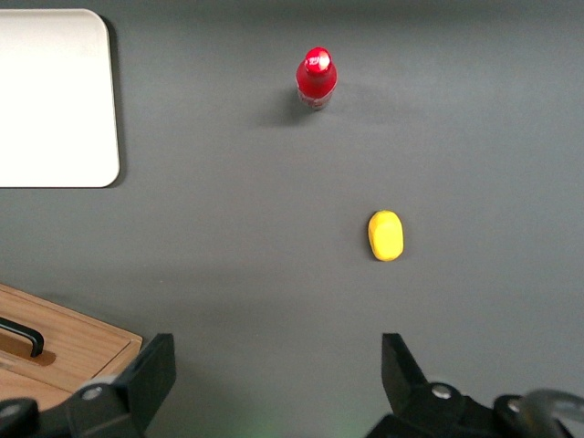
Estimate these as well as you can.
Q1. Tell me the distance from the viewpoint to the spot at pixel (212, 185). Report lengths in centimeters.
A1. ~57.2cm

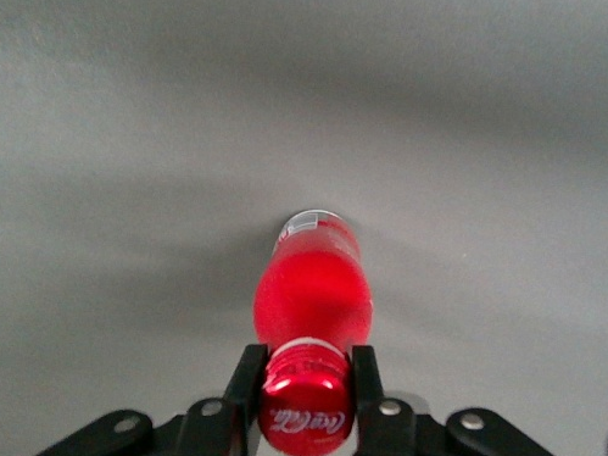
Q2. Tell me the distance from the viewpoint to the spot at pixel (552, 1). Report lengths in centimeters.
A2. ~28.4cm

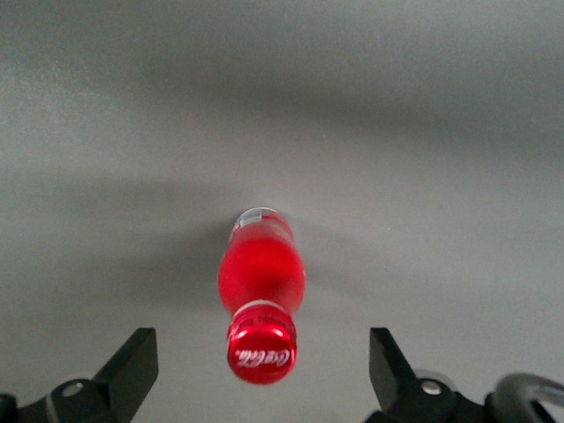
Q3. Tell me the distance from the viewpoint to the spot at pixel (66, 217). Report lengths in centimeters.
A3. ~29.9cm

